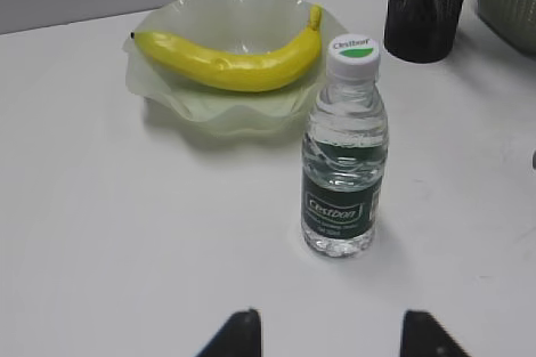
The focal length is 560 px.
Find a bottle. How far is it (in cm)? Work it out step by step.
Position in the image: (343, 154)
Edge pixels: (302, 145), (388, 145)
Size in the image = 388 - 302 = 86 px
Real size: about 5.6 cm
Distance from the camera = focal length * real size / size in the image = 560 * 5.6 / 86 = 36.5 cm
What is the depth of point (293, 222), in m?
0.455
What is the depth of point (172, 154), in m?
0.503
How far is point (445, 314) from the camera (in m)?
0.403
